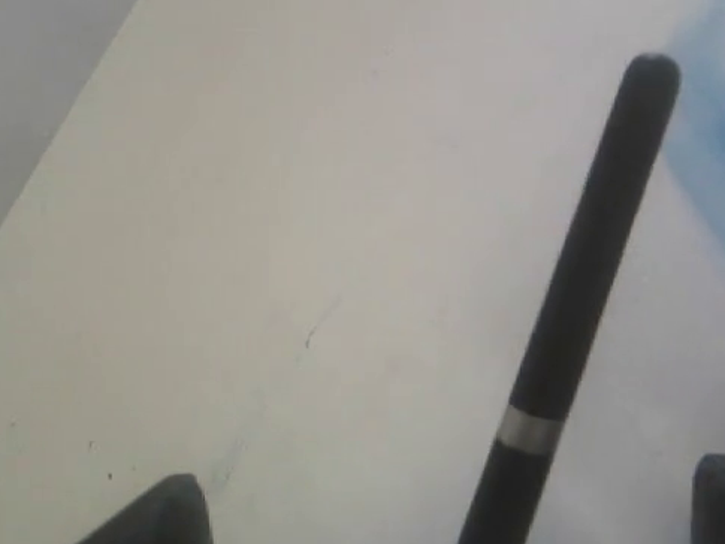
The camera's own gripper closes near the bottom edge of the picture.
Under 0.064 m from my fingertips to the brush @ (571, 313)? Write 1 for yes and 0 for no.
1

